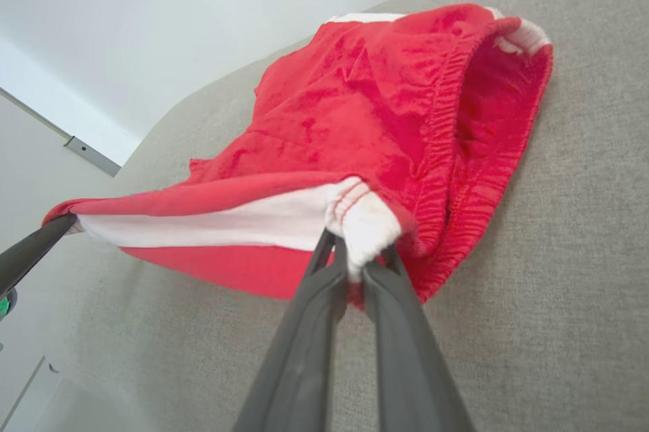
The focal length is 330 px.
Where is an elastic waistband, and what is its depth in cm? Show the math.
Position in the image: (447, 123)
Edge pixels: (427, 145), (511, 173)
Size in the image = sqrt((511 - 427)^2 + (173 - 145)^2) = 89 px
True size: about 4.4 cm
Distance from the camera = focal length * true size / size in the image = 330 * 4.4 / 89 = 16.3 cm
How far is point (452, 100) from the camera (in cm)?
16.2
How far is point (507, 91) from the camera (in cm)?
18.4
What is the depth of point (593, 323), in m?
0.121
